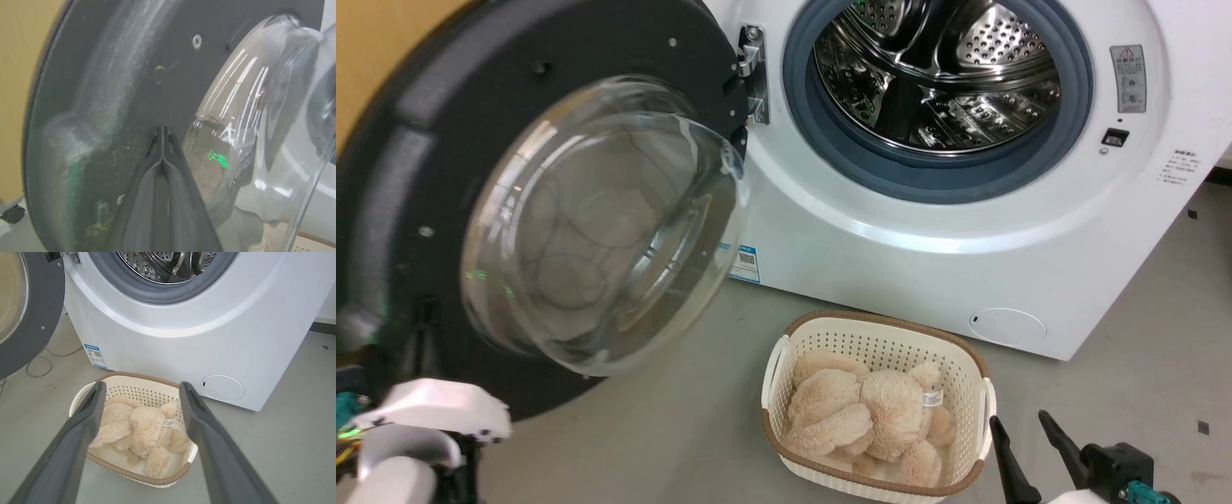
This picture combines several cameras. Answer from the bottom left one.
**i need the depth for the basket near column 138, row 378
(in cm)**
approx. 50.2 centimeters

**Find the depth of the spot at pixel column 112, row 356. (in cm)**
approx. 61.5 centimeters

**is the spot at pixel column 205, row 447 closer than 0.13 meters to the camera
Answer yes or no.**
yes

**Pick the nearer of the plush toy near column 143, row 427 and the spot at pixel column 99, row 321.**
the plush toy near column 143, row 427

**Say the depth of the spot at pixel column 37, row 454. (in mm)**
approx. 498 millimeters

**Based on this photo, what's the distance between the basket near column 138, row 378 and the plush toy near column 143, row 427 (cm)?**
approx. 14.0 centimeters

